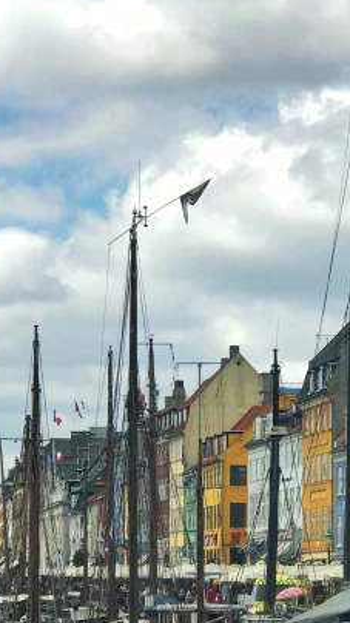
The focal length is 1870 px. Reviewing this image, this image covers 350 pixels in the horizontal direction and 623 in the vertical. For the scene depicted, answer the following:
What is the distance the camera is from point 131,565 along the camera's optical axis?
48.9 meters

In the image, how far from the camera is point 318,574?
78.2 metres

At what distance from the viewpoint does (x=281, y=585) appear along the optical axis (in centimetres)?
7490

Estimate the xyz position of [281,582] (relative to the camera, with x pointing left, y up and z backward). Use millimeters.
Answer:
(-4258, -10831, -74468)

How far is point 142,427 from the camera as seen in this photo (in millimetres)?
77202

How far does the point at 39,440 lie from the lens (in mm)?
75744

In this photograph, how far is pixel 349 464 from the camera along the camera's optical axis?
4554 centimetres

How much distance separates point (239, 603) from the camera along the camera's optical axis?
3017 inches

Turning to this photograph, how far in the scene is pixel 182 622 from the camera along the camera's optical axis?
62407 mm

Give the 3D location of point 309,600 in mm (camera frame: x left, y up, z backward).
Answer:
(-5083, -10954, -70446)

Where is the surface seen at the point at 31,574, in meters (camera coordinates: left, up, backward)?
(5.60, -10.25, -72.70)

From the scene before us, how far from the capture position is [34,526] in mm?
74778
